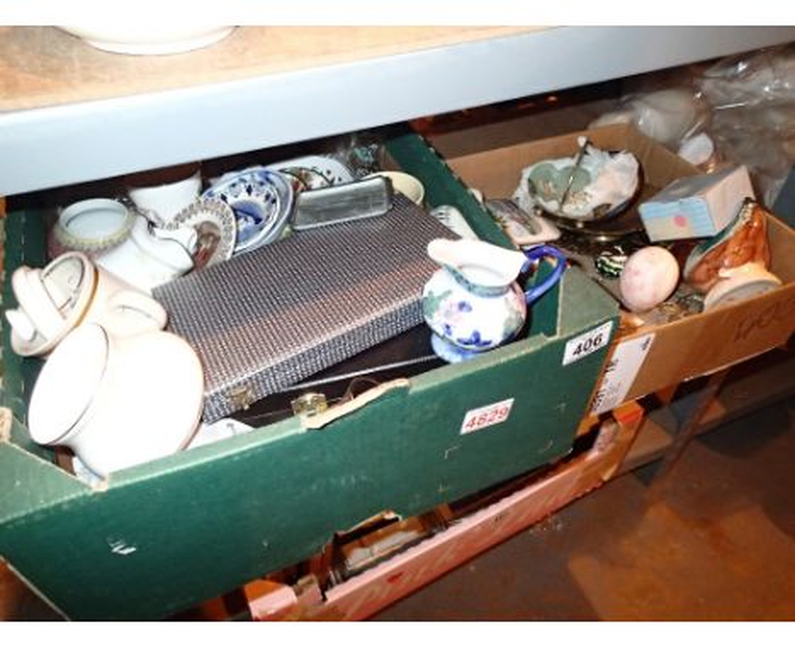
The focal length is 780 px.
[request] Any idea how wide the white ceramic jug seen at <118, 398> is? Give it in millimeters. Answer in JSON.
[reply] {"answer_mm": 127}
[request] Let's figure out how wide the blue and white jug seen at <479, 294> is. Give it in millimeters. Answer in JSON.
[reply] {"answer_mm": 103}
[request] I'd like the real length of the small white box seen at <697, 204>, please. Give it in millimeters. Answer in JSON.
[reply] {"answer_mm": 128}
